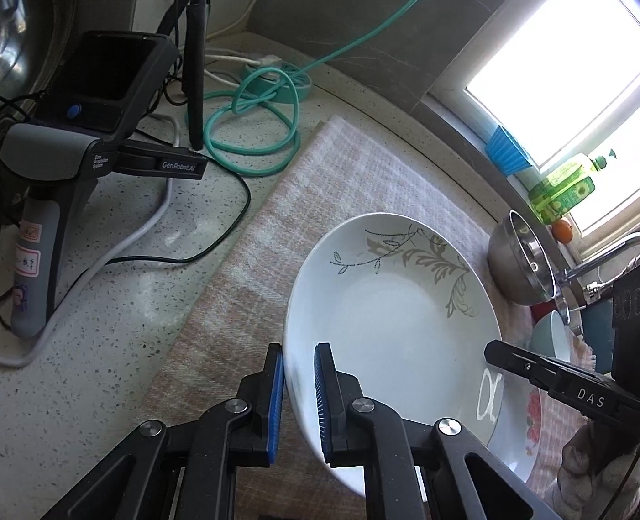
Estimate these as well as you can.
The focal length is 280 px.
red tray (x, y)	no red tray in this image
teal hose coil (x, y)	(255, 126)
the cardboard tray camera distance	not visible
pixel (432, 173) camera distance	49 cm
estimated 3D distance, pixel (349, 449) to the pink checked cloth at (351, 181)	27 cm
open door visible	no
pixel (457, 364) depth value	19 cm
